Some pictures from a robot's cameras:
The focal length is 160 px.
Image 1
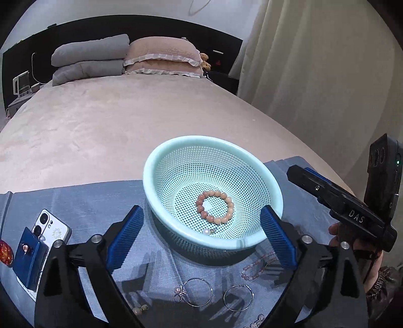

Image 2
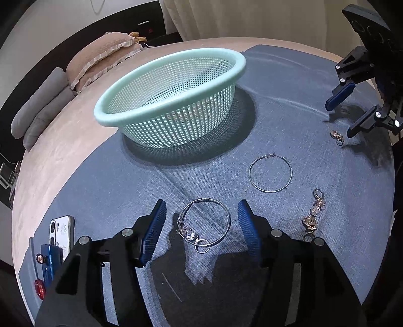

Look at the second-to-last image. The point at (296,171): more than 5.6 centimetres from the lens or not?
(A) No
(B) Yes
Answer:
B
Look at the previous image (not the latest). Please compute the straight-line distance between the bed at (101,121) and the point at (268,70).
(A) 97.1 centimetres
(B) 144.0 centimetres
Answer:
B
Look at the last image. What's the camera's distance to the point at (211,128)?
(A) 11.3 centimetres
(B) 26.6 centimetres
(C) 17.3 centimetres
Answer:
C
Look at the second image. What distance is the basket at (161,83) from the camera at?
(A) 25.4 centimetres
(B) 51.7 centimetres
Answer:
A
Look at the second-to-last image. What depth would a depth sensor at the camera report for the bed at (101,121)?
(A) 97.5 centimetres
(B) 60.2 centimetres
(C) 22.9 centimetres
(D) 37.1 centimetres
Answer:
D
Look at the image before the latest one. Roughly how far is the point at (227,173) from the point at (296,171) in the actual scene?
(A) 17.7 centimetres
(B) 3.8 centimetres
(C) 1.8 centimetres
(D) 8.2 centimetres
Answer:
A
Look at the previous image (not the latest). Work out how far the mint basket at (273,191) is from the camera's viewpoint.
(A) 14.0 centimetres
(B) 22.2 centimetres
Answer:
B
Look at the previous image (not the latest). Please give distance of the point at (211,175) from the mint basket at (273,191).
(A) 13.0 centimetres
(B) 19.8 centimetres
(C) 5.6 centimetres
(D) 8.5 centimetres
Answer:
A
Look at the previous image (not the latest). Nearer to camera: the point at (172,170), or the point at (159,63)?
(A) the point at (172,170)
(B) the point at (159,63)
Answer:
A
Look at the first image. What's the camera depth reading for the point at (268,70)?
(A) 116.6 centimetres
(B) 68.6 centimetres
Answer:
A
